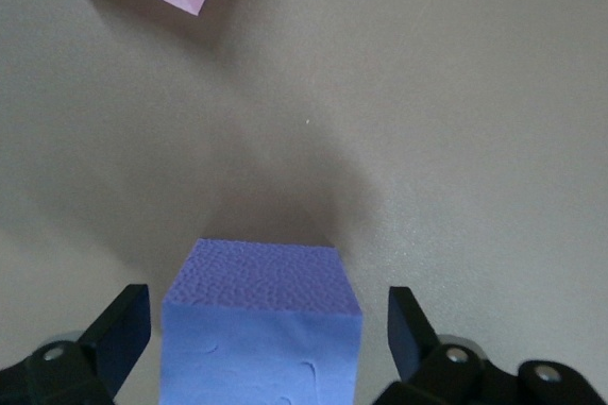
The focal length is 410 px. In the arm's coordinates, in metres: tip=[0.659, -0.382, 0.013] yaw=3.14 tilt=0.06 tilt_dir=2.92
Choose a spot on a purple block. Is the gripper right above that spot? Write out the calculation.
Purple block: pixel (262, 319)
Going straight down, the gripper lands at: (268, 310)
Error right in the image ≈ -0.001 m
Error up in the image ≈ 0.018 m, ignoring height (the point only appears below the landing spot because of the viewpoint)
Image right, in the arm's axes = (cos(yaw), sin(yaw)) = (cos(3.14), sin(3.14)) = (-1.000, 0.002)
Image up, in the arm's axes = (-sin(yaw), cos(yaw)) = (-0.002, -1.000)
Move = error right × image right + error up × image up = -0.001 × (-1.000, 0.002) + 0.018 × (-0.002, -1.000) = (0.001, -0.018) m
Target = tip + move = (0.659, -0.382) + (0.001, -0.018) = (0.660, -0.400) m
Length of the move = √(0.001² + (-0.018)²) = 0.018 m
Lined up (within 0.02 m)? 0.018 < 0.02, so yes
